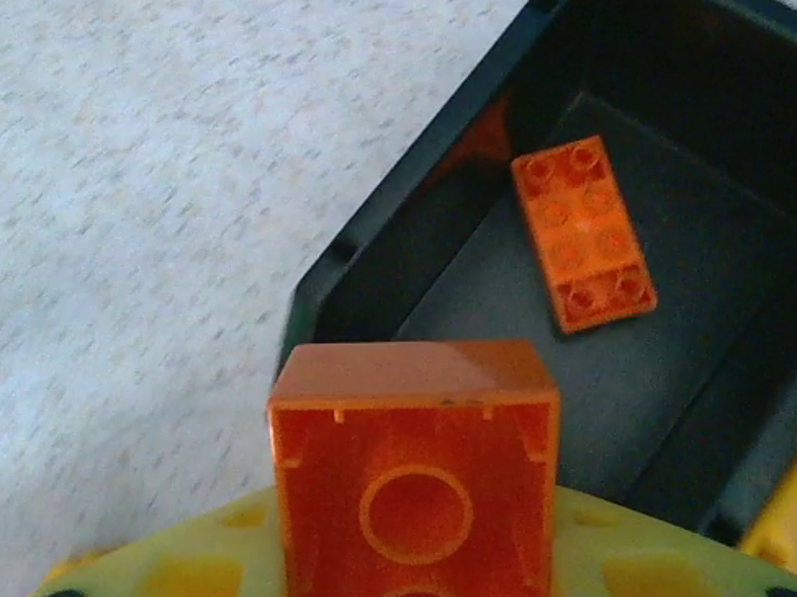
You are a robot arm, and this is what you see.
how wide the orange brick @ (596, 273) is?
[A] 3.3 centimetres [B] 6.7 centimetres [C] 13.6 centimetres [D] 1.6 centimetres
A
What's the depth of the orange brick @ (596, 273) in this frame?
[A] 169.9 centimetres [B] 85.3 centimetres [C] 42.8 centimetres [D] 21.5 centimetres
D
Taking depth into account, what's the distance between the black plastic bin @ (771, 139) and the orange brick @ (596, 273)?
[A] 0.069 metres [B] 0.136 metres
A
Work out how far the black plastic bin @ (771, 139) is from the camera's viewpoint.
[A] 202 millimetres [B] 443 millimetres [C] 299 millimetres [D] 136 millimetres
A
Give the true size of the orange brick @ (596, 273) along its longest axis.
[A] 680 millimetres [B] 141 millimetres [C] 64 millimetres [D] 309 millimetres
C
